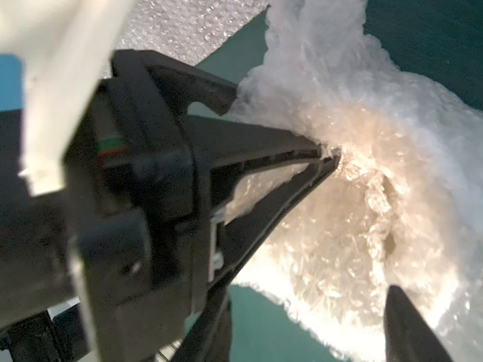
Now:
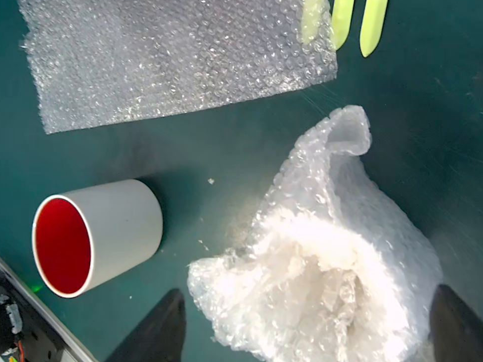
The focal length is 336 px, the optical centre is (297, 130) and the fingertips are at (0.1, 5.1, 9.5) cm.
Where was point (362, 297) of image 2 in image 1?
[394, 199]
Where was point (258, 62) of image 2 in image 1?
out of view
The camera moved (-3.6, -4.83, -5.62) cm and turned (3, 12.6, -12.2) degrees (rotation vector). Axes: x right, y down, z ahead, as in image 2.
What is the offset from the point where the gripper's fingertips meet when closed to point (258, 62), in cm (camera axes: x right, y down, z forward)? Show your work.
In image 1: out of view, so can't triangulate
Depth by eye ≈ 30.1 cm
Right of the camera ≈ -3.5 cm
Down from the camera ≈ -5.7 cm
From the fingertips = (right, down, depth) − fingertips = (-3.5, -5.7, 30.1) − (0.1, 5.1, 9.5) = (-3.6, -10.8, 20.6) cm
Between the fingers? no
